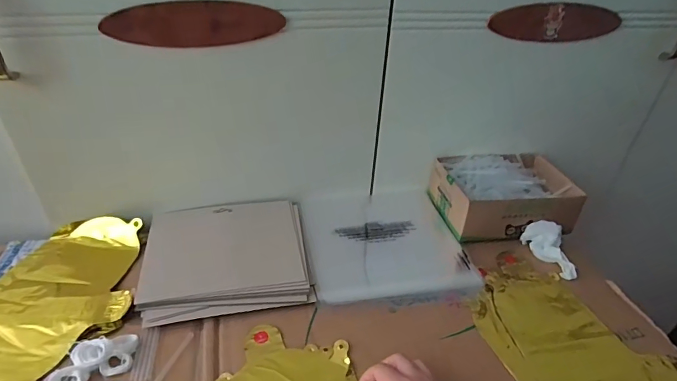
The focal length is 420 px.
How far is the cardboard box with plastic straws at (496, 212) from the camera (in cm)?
63.9
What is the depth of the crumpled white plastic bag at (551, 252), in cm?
56.7
